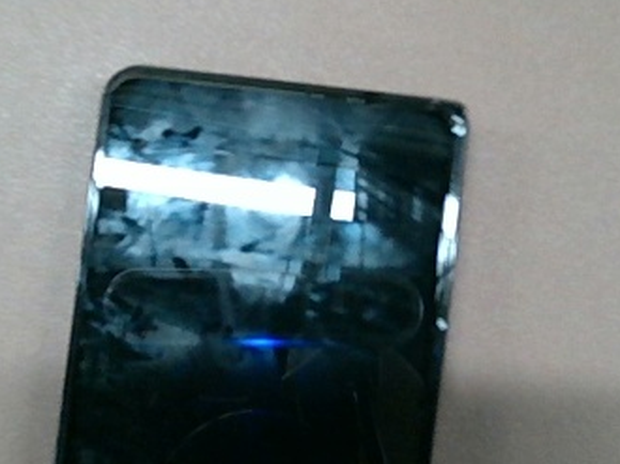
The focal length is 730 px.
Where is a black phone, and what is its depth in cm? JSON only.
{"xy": [271, 245], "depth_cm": 14.0}
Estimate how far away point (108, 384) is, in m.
0.138
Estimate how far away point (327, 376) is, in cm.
13.8
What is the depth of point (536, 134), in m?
0.155
